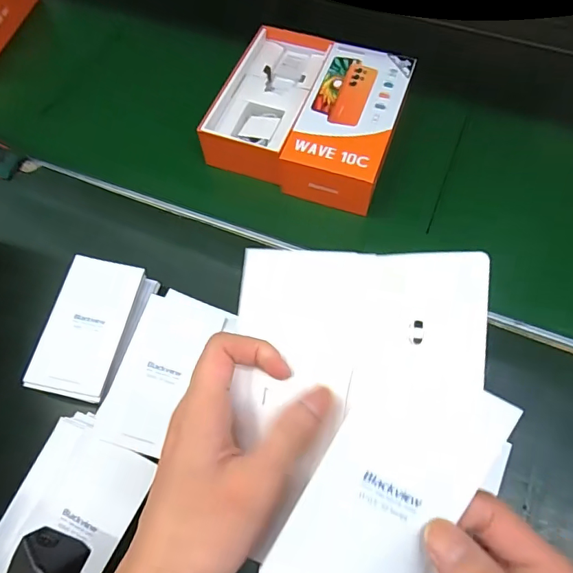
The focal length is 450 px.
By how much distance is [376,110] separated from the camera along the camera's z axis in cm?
47.7

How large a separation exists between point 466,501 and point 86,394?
30.6cm

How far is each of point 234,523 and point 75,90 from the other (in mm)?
560

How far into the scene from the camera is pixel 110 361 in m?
0.389

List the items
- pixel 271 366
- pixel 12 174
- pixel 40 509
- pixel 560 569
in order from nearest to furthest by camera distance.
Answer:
pixel 560 569 < pixel 271 366 < pixel 40 509 < pixel 12 174

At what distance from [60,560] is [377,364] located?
0.195 meters

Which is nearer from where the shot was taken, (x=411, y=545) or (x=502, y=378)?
(x=411, y=545)

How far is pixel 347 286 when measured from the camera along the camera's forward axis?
0.260 metres

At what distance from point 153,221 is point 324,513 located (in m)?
0.366

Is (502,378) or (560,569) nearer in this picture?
(560,569)

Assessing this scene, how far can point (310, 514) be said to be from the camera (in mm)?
200

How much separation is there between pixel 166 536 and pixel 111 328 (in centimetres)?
22.7

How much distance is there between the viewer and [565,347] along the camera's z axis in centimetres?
41.7

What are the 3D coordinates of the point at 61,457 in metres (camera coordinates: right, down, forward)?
(-0.169, 0.129, 0.341)

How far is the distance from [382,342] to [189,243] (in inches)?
11.10

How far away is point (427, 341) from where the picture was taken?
23.2 centimetres

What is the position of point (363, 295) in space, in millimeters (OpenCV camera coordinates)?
(43, 5, 255)

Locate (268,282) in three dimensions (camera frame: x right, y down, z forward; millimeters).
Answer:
(-11, -3, 279)

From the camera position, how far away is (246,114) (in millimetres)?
514

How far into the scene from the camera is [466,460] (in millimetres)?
200

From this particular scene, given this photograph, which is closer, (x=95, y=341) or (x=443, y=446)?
(x=443, y=446)

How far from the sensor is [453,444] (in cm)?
20.1

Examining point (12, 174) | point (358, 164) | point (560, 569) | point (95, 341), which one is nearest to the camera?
point (560, 569)
